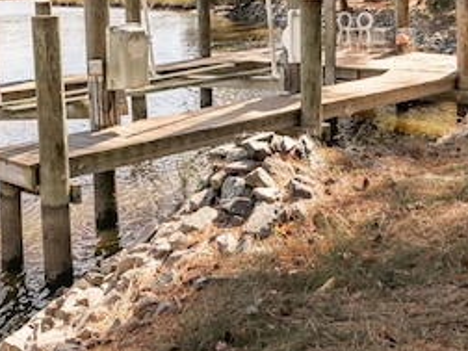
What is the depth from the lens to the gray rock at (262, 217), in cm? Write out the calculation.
Edges: (275, 202), (252, 236)
Physical size across the view ≈ 29.0 cm
Apparent size = √((275 - 252)² + (236 - 202)²) = 41 px
Focal length ≈ 750 px
Depth = focal length × physical size / apparent size = 750 × 29.0 / 41 = 530.5 cm
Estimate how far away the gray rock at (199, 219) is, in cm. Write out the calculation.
Edges: (180, 228), (218, 211)
Physical size across the view ≈ 32.1 cm
Apparent size = √((218 - 180)² + (228 - 211)²) = 42 px
Depth = focal length × physical size / apparent size = 750 × 32.1 / 42 = 573.2 cm
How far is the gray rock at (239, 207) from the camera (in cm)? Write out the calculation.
Edges: (219, 205), (253, 208)
Physical size across the view ≈ 26.3 cm
Apparent size = √((253 - 219)² + (208 - 205)²) = 34 px
Depth = focal length × physical size / apparent size = 750 × 26.3 / 34 = 580.1 cm
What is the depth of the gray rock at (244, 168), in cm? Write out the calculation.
Edges: (224, 170), (260, 162)
Physical size across the view ≈ 31.6 cm
Apparent size = √((260 - 224)² + (170 - 162)²) = 37 px
Depth = focal length × physical size / apparent size = 750 × 31.6 / 37 = 640.5 cm
